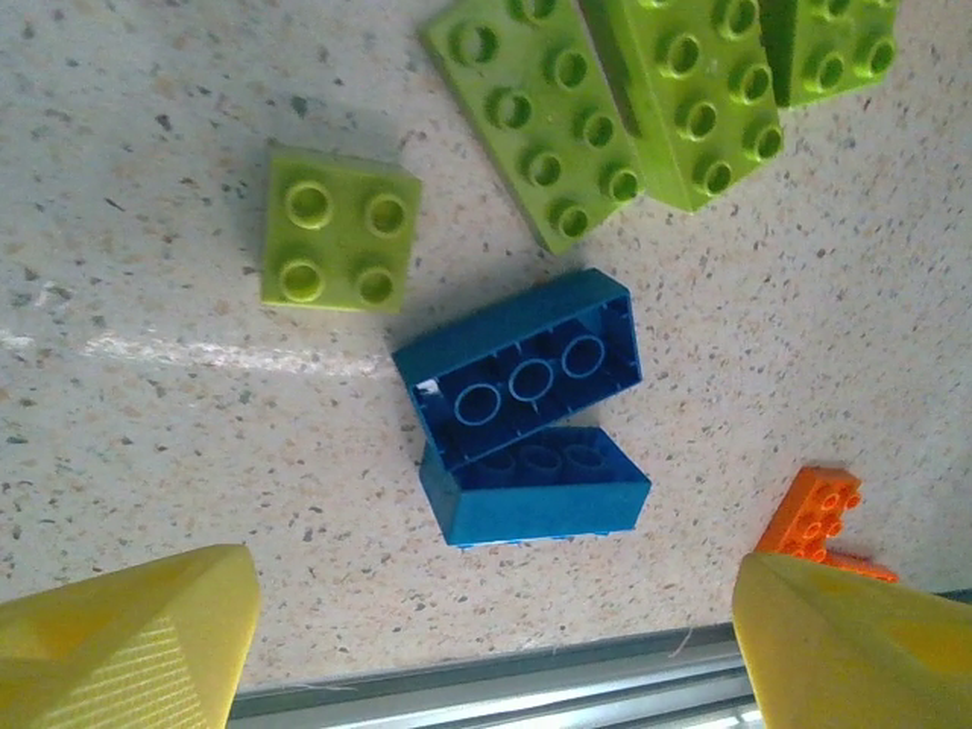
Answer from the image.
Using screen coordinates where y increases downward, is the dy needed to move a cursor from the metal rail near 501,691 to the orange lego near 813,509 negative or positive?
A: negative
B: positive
A: negative
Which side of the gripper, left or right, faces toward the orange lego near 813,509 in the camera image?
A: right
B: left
A: right
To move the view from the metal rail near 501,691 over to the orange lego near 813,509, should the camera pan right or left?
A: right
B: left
A: right
